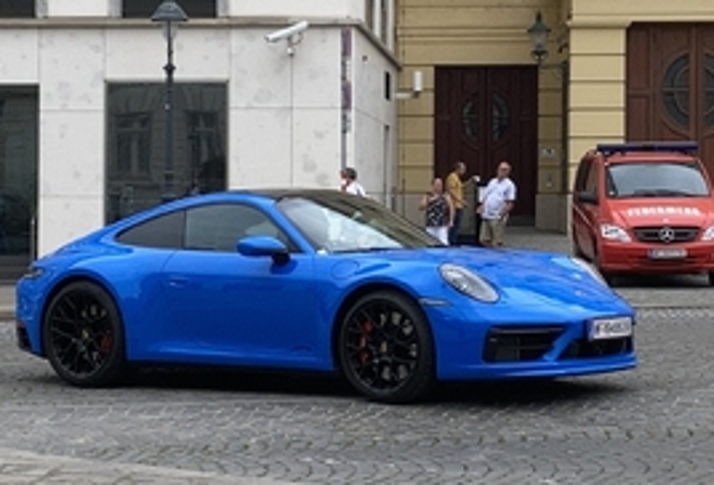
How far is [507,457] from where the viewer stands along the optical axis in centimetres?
1119

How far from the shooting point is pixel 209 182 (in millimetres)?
29689

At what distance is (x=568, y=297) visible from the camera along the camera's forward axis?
1346 cm

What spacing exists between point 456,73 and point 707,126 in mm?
6209

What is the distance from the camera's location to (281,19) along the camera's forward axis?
29.4m

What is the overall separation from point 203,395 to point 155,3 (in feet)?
53.1

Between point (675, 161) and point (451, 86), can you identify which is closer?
point (675, 161)

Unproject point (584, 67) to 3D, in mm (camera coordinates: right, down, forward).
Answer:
(4269, -3267, 37903)

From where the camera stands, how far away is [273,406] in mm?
13567

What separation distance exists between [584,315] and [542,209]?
28419 mm

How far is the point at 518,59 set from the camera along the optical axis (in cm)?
4163

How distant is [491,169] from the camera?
139ft

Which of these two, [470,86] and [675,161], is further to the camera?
[470,86]

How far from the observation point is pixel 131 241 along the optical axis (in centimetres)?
1485

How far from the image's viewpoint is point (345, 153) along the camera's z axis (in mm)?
29803

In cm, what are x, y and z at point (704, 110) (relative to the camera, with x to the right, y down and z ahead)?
(655, -248, 3814)

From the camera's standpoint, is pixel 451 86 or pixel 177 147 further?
pixel 451 86

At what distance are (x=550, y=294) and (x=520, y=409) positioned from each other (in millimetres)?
777

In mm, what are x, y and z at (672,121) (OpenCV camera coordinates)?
(5950, -2284, 38182)

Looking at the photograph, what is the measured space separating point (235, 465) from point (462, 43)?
31417mm

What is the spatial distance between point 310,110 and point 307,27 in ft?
3.96
